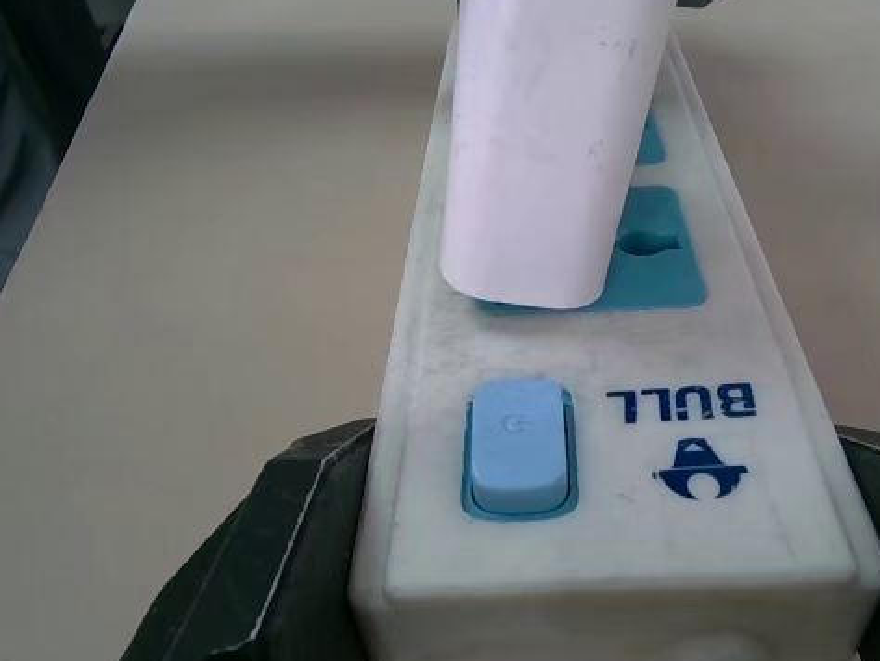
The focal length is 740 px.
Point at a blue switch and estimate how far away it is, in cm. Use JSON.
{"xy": [518, 440], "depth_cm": 8.1}
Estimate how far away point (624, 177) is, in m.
0.09
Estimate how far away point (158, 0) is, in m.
0.29
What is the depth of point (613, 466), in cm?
8.1
